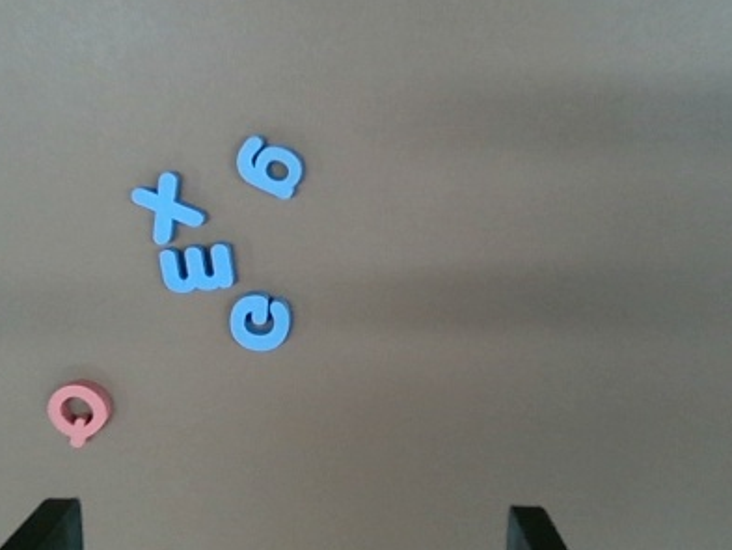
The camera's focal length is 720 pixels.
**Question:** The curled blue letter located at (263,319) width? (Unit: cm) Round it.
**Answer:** Around 3 cm

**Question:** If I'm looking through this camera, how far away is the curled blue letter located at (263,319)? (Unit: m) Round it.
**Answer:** Around 0.39 m

